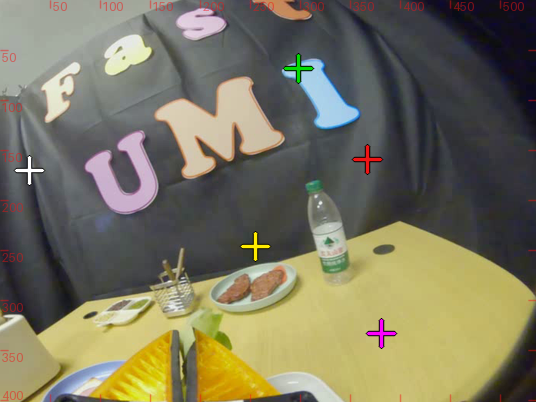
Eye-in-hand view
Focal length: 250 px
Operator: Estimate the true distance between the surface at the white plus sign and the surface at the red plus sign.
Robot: 1412mm.
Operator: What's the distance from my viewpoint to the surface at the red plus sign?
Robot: 765mm.
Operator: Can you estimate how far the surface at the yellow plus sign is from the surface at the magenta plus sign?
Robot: 580mm.
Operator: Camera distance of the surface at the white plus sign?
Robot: 790mm.
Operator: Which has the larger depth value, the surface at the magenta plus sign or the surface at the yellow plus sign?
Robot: The surface at the yellow plus sign.
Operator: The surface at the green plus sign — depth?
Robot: 779mm.
